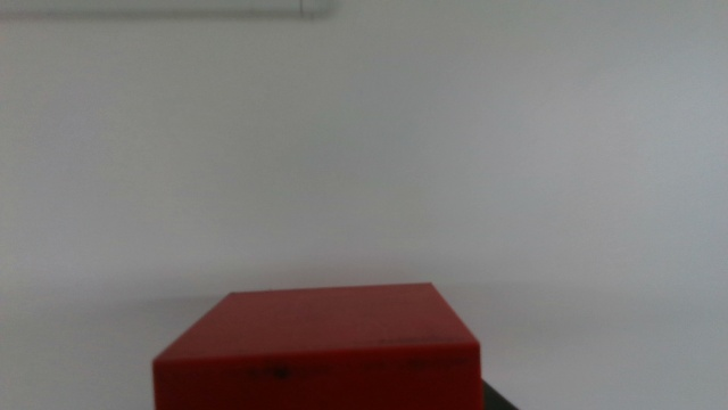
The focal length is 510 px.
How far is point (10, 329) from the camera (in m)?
0.163
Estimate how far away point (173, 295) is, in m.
0.158
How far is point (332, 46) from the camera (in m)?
0.150
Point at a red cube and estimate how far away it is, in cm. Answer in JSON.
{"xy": [319, 349], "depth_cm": 9.6}
